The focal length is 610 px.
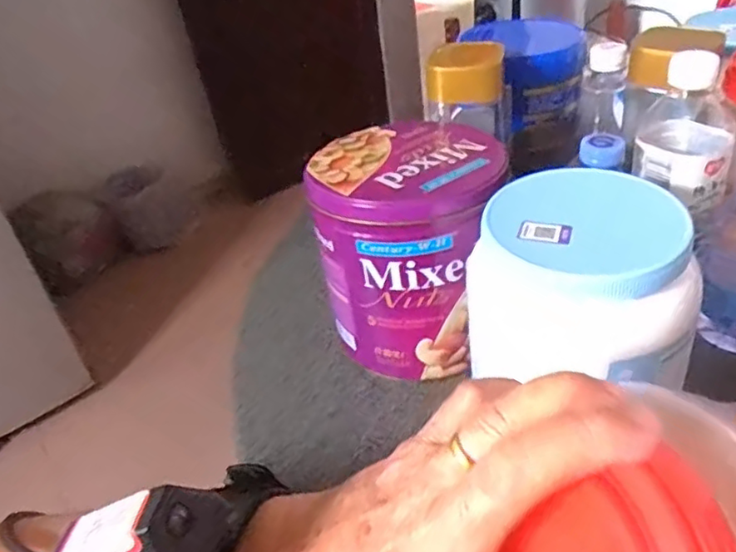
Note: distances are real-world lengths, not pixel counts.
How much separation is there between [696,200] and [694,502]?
32.2 centimetres

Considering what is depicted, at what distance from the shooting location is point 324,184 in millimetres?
422

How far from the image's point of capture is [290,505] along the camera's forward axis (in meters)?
0.26

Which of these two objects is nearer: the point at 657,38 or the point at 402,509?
the point at 402,509

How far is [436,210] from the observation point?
40.9cm

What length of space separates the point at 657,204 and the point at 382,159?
0.20 meters

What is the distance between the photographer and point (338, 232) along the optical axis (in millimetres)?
421

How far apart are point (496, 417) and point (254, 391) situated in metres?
0.33

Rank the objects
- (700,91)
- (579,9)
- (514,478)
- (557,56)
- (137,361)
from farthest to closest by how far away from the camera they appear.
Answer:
(137,361) → (579,9) → (557,56) → (700,91) → (514,478)

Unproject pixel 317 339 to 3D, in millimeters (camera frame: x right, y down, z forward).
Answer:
(-44, 55, 549)

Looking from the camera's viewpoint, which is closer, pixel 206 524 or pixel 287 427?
pixel 206 524

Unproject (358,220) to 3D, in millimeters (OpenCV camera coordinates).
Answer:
(-5, -38, 413)

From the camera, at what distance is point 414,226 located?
1.344 feet

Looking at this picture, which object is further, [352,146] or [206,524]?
[352,146]

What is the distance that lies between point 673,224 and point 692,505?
208 millimetres

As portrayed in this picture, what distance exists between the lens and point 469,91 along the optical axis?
19.84 inches

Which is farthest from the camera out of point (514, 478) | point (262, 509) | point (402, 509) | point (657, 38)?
point (657, 38)

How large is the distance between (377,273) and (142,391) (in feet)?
4.87

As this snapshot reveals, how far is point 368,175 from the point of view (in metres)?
0.43

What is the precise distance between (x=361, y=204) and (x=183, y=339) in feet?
4.85

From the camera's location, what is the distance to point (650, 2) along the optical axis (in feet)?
4.25

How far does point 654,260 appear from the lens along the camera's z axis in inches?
12.70

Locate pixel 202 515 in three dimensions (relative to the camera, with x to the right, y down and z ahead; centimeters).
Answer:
(-5.7, 8.3, 22.4)
